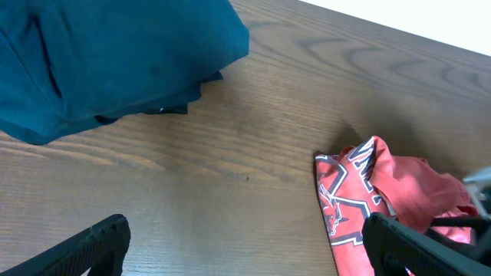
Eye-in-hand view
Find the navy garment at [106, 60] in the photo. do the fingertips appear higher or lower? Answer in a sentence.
The fingertips are lower in the photo.
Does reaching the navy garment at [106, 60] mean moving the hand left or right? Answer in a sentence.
The navy garment at [106, 60] lies to the gripper's left.
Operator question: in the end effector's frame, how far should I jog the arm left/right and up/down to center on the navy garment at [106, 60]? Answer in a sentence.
The in-plane displacement from the gripper axis to the navy garment at [106, 60] amounts to 133 mm left and 36 mm up.
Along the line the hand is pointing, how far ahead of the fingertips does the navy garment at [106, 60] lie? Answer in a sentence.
Moving straight along its axis, the tool tip reaches the level of the navy garment at [106, 60] after 171 mm.
